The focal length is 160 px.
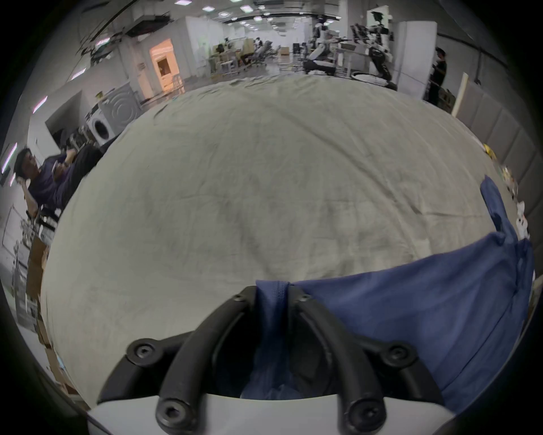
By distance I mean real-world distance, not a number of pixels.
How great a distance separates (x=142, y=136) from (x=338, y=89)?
1.975 ft

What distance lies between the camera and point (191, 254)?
12.7 centimetres

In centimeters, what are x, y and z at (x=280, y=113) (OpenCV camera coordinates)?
(1.5, -19.0, 25.5)

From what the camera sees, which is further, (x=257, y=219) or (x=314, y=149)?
(x=314, y=149)

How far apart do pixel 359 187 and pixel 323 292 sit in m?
0.11

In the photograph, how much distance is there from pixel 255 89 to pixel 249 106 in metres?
0.17

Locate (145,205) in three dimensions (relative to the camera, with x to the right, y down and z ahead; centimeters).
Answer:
(-16.4, -1.7, 16.7)

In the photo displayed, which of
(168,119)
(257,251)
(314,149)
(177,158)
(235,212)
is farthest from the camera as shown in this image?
(168,119)

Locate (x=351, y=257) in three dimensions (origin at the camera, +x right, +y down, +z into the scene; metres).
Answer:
(0.062, 0.030, 0.113)

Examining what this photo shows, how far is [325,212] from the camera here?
13.7cm

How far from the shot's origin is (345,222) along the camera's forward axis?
0.13m

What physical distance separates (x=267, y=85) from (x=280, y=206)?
0.49m

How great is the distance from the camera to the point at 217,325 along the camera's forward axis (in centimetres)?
6.1

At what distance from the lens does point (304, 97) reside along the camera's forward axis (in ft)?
1.01

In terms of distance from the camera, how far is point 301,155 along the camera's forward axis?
0.593ft

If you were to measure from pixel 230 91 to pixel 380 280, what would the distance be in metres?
0.60

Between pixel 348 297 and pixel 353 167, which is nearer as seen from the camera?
pixel 348 297

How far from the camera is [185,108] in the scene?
37.3 centimetres

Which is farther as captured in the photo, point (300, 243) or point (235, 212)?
point (235, 212)

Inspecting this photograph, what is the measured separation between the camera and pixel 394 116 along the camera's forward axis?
0.26 meters

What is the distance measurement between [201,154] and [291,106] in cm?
20.8

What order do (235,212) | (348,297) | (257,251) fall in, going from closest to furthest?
(348,297), (257,251), (235,212)

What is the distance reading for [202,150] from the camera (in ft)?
0.69
